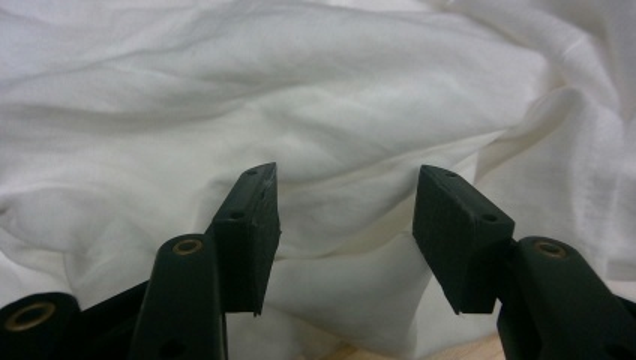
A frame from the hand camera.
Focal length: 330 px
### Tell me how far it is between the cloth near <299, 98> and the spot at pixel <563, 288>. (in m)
~0.124 m

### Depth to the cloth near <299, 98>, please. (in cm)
~15.5 cm

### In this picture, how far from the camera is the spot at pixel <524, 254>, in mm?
~70 mm

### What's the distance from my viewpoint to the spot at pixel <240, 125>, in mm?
~159 mm

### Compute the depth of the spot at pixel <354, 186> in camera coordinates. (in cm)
~14.3 cm

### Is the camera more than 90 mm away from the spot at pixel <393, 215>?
Yep

